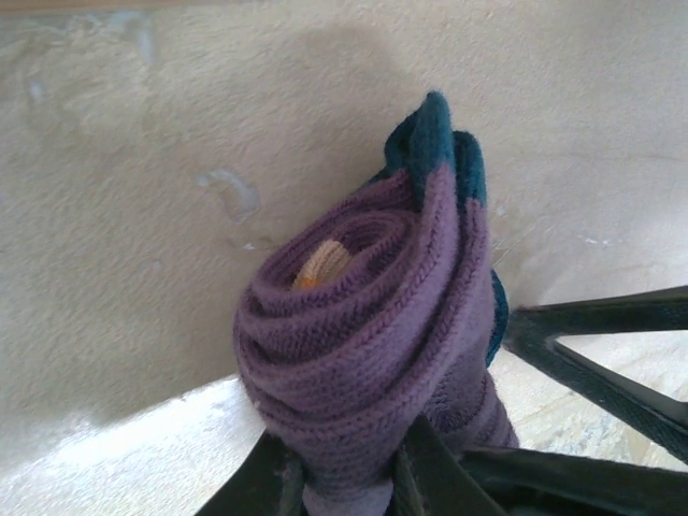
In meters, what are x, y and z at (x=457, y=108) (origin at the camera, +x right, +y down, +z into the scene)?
(0.033, -0.041, 0.117)

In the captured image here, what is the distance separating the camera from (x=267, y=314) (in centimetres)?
7.9

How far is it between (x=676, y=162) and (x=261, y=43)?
0.554 feet

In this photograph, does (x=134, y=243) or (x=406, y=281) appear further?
(x=134, y=243)

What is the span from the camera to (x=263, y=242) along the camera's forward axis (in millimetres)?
102

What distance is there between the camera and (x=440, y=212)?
0.07 m

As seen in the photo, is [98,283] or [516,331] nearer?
[98,283]

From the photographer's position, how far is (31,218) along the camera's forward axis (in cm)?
8.1

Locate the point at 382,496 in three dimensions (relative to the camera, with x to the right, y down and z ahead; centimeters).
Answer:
(0.8, 4.3, 7.3)

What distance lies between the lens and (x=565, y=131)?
0.14 metres

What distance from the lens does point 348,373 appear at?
0.06 m

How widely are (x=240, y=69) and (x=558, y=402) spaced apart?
168 mm

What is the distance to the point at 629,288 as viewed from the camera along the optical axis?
171 millimetres

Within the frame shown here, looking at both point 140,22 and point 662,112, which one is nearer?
point 140,22

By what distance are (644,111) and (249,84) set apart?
14.3 cm

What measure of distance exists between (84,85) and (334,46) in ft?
0.18

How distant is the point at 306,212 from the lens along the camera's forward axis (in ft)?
0.34

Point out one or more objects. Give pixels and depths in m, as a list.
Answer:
- purple sock (366, 344): 0.063 m
